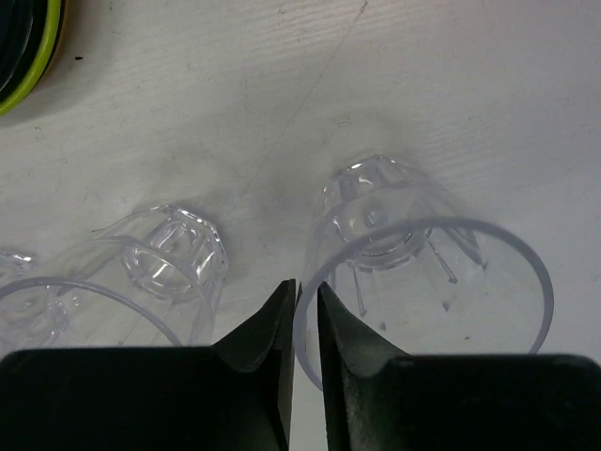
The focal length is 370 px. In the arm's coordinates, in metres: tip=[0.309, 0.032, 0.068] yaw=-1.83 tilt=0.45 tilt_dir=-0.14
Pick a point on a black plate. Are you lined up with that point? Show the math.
Black plate: pixel (20, 69)
Where the gripper would land: (311, 221)
Gap right in the image ≈ -0.117 m
Gap up in the image ≈ 0.077 m
Image right, in the arm's axes = (cos(yaw), sin(yaw)) = (cos(-1.83), sin(-1.83)) = (-0.256, -0.967)
Image up, in the arm's axes = (-sin(yaw), cos(yaw)) = (0.967, -0.256)
Move = gap right × image right + gap up × image up = -0.117 × (-0.256, -0.967) + 0.077 × (0.967, -0.256) = (0.104, 0.093) m
New position = tip + move = (0.309, 0.032) + (0.104, 0.093) = (0.413, 0.125) m
Length of the move = √(0.104² + 0.093²) = 0.140 m
Lined up (within 0.02 m)? 0.140 ≥ 0.02, so no
